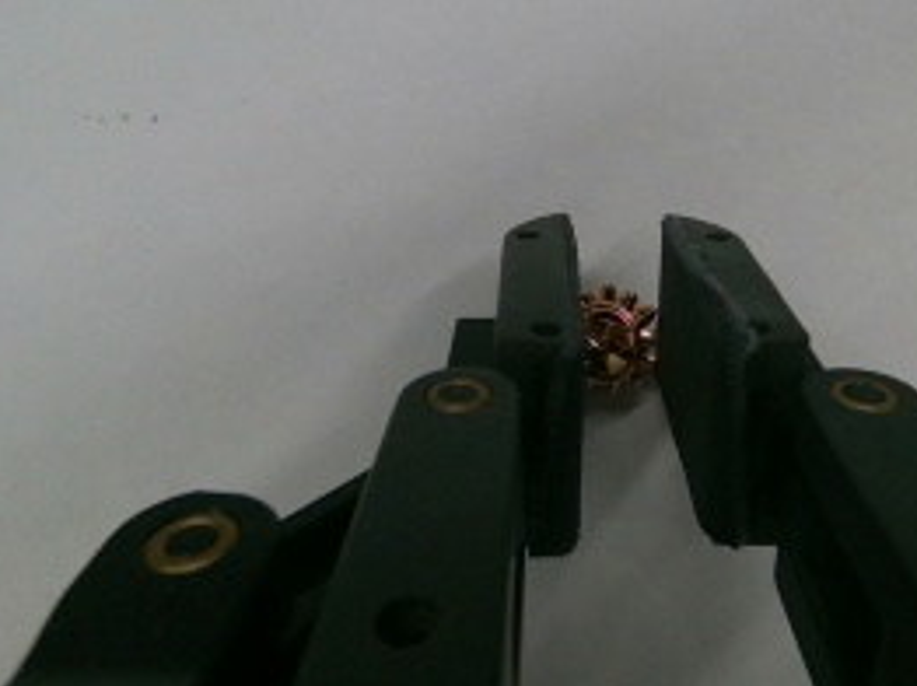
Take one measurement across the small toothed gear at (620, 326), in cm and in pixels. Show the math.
Actual size: about 1.2 cm
Opposite edges: (617, 287), (626, 381)
Size in the image = sqrt((626 - 617)^2 + (381 - 287)^2) = 94 px
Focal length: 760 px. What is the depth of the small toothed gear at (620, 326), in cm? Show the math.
Depth = focal length * actual size / size in the image = 760 * 1.2 / 94 = 9.7 cm
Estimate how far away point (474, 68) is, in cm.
12.8
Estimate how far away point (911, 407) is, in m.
0.07
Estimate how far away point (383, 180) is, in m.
0.12
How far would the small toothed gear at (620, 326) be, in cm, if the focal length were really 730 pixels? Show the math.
Depth = focal length * actual size / size in the image = 730 * 1.2 / 94 = 9.3 cm
